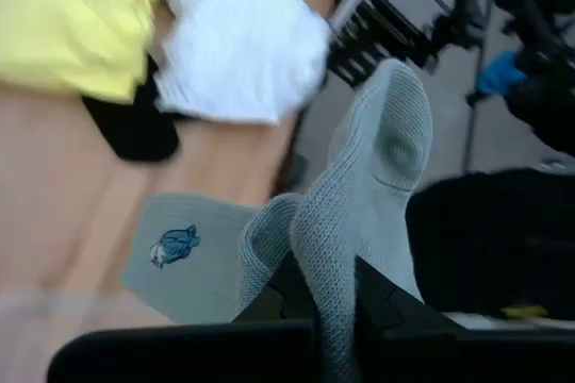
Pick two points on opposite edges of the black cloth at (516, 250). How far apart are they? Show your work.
Physical size ≈ 29.6 cm
Opposite edges: (516, 170), (516, 304)
Apparent size = 304 - 170 = 134 px
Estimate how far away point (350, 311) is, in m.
0.07
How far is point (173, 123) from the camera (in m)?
0.49
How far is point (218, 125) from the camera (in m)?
0.55
